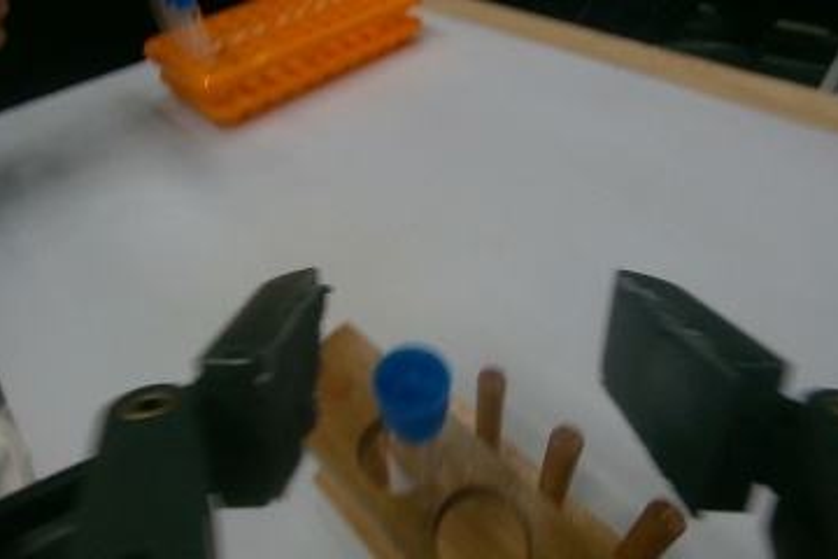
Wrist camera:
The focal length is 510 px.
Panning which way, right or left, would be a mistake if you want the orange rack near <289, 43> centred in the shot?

right

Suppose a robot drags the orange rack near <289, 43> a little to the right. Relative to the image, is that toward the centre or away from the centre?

toward the centre

